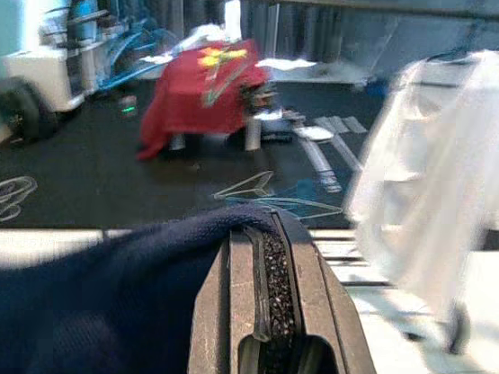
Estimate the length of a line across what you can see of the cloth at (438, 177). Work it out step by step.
Actual size ≈ 57.2 cm
Opposite edges: (390, 279), (498, 53)
Apparent size = √((498 − 390)² + (279 − 53)²) = 250 px
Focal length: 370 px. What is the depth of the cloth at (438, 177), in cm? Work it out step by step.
Depth = focal length × actual size ÷ apparent size = 370 × 57.2 ÷ 250 = 84.7 cm
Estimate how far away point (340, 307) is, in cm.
6.8
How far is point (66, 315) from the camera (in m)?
0.105
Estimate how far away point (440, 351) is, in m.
0.975
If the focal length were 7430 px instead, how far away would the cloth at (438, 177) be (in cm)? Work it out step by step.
Depth = focal length × actual size ÷ apparent size = 7430 × 57.2 ÷ 250 = 1700.0 cm
